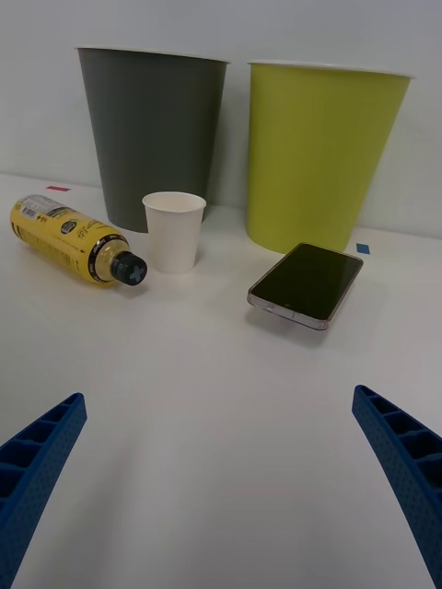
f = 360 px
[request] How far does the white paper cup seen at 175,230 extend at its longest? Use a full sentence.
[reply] The overall length of the white paper cup seen at 175,230 works out to 0.102 m.
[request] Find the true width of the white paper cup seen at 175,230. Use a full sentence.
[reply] The real width of the white paper cup seen at 175,230 is roughly 0.060 m.
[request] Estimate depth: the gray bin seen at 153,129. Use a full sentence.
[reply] Relative to the camera, the gray bin seen at 153,129 sits at a depth of 0.456 m.
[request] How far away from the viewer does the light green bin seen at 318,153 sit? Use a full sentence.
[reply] The camera depth at the light green bin seen at 318,153 is 0.429 m.
